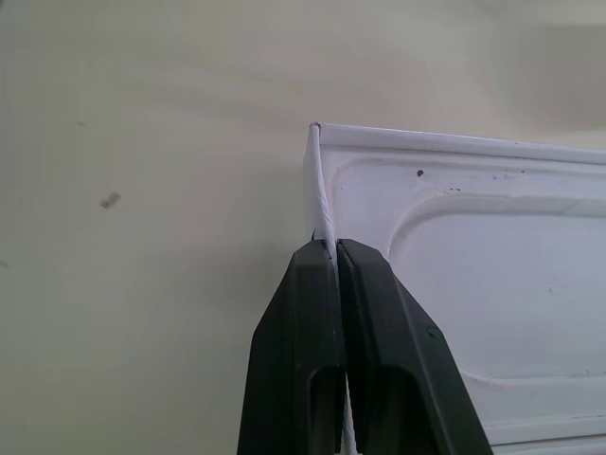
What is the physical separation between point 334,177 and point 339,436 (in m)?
0.073

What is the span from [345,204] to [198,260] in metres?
0.046

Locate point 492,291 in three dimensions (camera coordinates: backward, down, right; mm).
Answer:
(-116, 20, 61)

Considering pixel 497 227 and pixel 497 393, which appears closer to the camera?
pixel 497 393

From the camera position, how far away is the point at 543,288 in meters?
0.120

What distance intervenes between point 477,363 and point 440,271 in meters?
0.028

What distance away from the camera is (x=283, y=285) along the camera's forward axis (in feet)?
0.241

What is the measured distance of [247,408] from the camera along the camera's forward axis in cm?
5.7

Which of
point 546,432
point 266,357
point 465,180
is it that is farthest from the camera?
point 465,180

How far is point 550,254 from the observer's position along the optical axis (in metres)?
0.127

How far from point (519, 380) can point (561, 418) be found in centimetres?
1.4

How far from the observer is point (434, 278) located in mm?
115

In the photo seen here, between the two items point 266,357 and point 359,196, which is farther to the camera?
point 359,196

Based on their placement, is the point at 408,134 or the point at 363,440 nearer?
the point at 363,440

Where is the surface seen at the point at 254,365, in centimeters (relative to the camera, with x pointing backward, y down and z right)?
(-6.2, 2.3, -0.7)

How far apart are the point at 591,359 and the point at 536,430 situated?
3.1 cm

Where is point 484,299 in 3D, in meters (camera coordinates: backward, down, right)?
(-0.114, 0.022, 0.057)

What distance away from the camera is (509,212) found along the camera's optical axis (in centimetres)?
13.0

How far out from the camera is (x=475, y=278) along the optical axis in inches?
4.63

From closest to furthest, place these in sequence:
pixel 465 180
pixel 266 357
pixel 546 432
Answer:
1. pixel 266 357
2. pixel 546 432
3. pixel 465 180

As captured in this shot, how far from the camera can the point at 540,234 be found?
0.130 m

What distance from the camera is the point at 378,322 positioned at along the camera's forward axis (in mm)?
64
